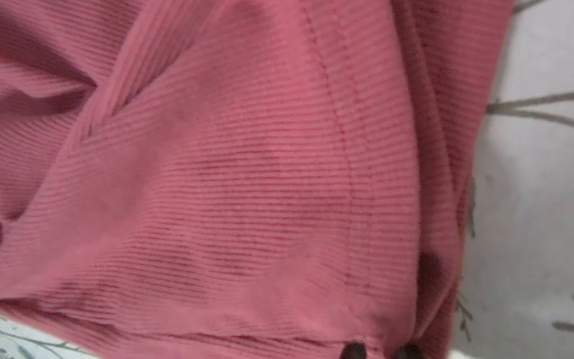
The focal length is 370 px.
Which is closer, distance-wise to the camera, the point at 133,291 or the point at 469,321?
the point at 469,321

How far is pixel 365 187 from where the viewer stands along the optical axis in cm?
9.0

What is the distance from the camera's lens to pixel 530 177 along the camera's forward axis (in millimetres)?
75

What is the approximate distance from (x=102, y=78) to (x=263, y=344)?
0.296ft

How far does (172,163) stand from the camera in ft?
0.393

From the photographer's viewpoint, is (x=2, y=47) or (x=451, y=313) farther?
(x=2, y=47)

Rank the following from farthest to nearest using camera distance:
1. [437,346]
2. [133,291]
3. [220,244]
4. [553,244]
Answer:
[133,291], [220,244], [437,346], [553,244]

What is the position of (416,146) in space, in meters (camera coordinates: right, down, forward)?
(0.029, -0.007, 0.079)

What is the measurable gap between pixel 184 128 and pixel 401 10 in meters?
0.066

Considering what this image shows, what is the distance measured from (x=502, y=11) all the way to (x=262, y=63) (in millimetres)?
56

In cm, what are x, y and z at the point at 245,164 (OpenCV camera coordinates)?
(-1.0, -0.4, 10.7)

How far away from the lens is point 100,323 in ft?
0.566

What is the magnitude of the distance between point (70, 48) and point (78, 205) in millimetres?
44

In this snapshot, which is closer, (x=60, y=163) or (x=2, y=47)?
(x=60, y=163)

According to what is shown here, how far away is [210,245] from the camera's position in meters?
0.123

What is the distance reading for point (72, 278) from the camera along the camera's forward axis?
165 mm

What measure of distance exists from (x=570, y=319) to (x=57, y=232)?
0.505ft

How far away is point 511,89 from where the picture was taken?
0.073 m

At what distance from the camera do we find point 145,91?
0.111 metres

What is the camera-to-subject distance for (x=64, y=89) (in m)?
0.142

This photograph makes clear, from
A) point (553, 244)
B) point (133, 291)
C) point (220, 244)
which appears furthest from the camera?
point (133, 291)

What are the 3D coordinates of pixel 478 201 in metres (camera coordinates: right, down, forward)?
(0.047, 0.005, 0.084)

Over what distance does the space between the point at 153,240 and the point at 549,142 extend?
0.121 m
